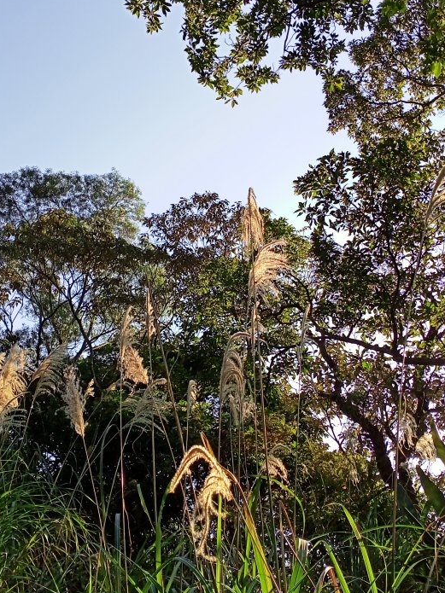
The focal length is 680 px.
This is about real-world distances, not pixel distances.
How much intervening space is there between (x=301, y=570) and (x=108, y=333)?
13257 millimetres

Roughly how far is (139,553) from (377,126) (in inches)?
285

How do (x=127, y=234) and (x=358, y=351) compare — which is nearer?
(x=358, y=351)

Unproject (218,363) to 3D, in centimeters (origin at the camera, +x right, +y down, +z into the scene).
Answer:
(-6, 93, 944)

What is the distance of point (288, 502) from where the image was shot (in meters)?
5.54

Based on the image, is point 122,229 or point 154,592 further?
point 122,229

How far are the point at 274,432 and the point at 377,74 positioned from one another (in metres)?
5.01

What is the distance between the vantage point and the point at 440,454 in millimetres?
2581

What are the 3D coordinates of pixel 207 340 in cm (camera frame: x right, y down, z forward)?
(-22, 67, 1026)

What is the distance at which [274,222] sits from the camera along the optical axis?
34.6ft

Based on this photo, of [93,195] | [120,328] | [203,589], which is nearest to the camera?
[203,589]

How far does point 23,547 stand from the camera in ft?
11.9

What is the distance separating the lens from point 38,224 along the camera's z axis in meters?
13.7

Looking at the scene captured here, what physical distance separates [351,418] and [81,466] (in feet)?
12.1

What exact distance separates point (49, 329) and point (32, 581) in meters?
12.7

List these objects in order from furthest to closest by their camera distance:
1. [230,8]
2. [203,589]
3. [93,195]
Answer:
[93,195] > [230,8] > [203,589]

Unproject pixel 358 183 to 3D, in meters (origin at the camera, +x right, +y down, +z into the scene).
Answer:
(1.61, -1.34, 8.01)

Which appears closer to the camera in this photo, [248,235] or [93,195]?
[248,235]

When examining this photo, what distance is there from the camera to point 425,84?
8617mm

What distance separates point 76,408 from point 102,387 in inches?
339

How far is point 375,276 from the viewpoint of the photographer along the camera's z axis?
8056mm

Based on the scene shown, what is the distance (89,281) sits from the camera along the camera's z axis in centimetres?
1393

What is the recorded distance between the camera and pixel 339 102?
30.1ft
